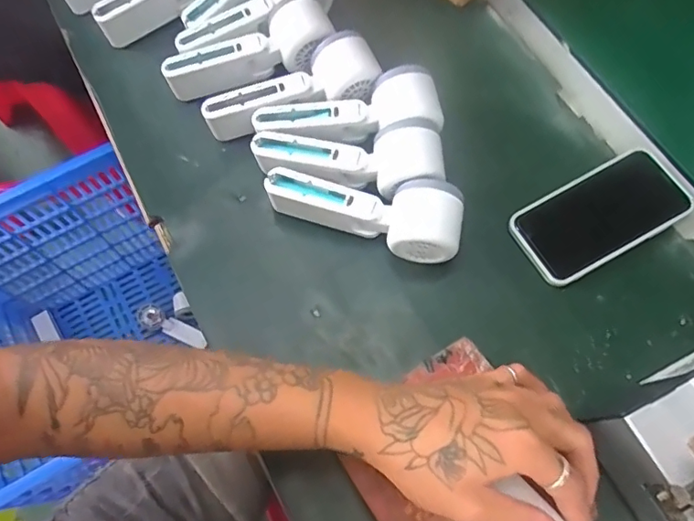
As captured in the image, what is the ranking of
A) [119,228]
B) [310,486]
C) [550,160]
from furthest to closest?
1. [119,228]
2. [550,160]
3. [310,486]

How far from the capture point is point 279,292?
1.586 ft

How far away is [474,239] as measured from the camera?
455 millimetres

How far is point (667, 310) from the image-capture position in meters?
0.433

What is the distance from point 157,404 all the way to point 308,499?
0.490 ft

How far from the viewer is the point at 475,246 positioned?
1.490 ft

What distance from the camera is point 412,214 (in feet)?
1.362

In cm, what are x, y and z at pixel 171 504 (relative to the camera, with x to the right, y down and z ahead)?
(-18.8, 26.1, 52.4)

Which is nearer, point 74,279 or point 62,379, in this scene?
point 62,379

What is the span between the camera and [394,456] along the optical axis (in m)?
0.295

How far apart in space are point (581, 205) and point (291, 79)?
0.922 feet

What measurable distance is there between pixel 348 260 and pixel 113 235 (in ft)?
2.633

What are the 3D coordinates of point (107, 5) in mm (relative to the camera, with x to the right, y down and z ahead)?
(-241, -256, 509)

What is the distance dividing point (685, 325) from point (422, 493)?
0.279 m

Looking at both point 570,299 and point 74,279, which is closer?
point 570,299

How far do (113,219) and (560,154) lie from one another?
34.70 inches

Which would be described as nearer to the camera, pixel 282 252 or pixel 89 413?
pixel 89 413

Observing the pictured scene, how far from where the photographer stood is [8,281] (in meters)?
1.006

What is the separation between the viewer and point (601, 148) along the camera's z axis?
48.4 cm

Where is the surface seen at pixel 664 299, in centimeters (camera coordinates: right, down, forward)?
(26.2, 3.3, 43.6)

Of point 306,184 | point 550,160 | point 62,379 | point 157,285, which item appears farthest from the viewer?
point 157,285

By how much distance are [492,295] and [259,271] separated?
215 mm

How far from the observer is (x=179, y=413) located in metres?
0.305
